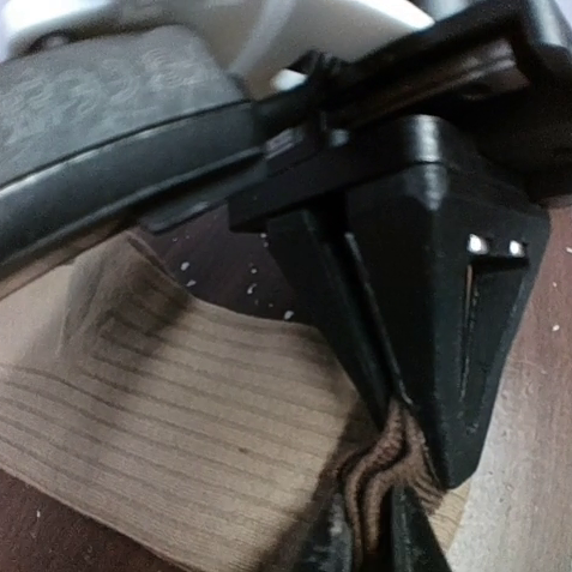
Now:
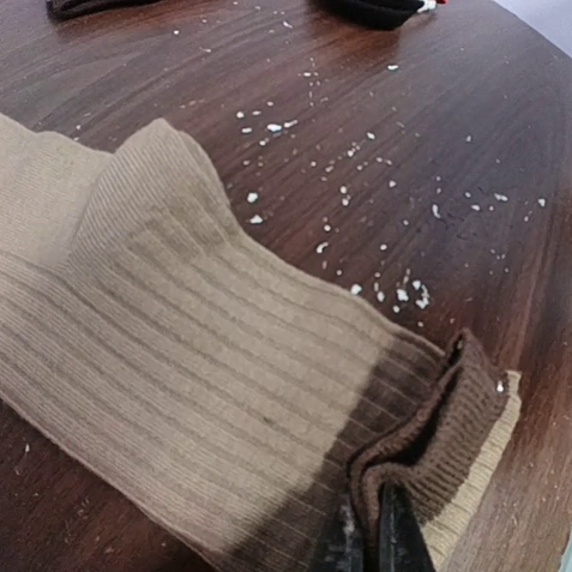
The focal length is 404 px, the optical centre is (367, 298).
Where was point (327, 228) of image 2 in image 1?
[254, 271]
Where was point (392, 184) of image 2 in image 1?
hidden
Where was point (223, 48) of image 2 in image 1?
hidden
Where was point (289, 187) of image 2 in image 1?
[215, 248]
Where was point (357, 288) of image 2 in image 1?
[290, 313]
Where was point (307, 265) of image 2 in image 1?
[243, 307]
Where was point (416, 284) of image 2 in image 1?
hidden
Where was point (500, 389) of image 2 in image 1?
hidden
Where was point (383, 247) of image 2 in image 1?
hidden
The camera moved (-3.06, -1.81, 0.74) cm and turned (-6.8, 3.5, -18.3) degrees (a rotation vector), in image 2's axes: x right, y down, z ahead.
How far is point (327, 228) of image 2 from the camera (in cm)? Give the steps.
In image 1: (254, 271)
Lens distortion: small
Without the rotation = (254, 271) rotated by (6.8, -3.5, 18.3) degrees = (247, 182)
Disparity in x = 247 − 327 = -80 px
Pixels from centre = 247 − 367 = -120 px
Depth = (focal length × move right − pixels from centre × move ahead) / disparity = (404 × (-3.06) − (-120) × 0.74) / (-80) = (-1236.24 − (-88.8)) / (-80) = -1147.44 / (-80) = 14.3 cm
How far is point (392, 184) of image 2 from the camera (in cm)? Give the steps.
In image 1: hidden, so can't triangulate
Depth by eye ≈ 16.2 cm
